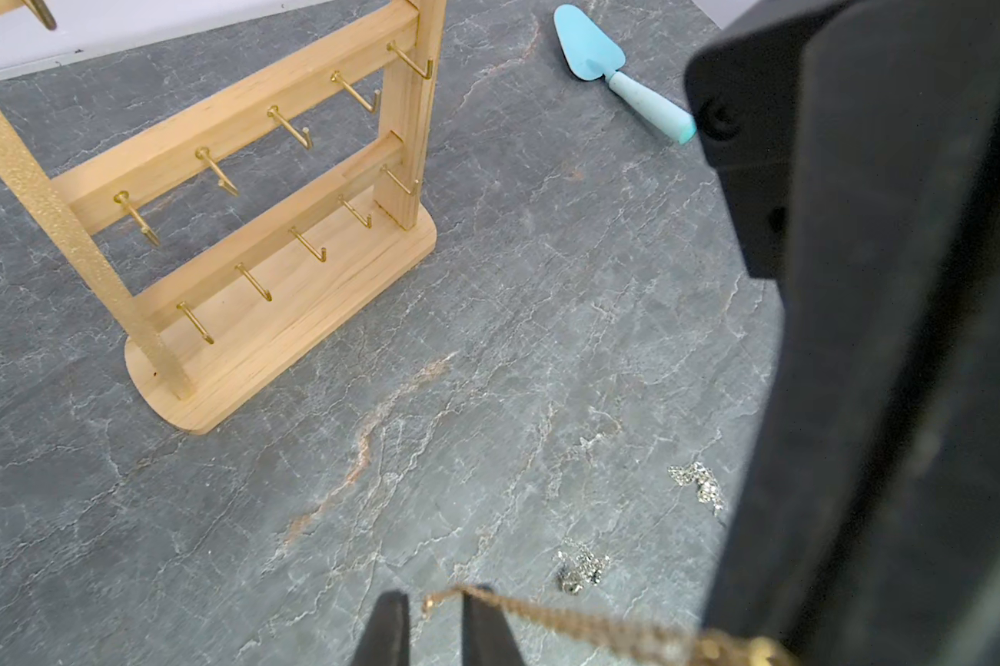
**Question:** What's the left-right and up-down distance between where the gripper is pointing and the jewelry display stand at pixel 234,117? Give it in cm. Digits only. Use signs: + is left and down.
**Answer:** (9, -6)

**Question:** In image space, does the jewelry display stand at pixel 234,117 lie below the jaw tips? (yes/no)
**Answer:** No.

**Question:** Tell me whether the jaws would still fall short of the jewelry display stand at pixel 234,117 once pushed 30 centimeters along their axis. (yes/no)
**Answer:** No.

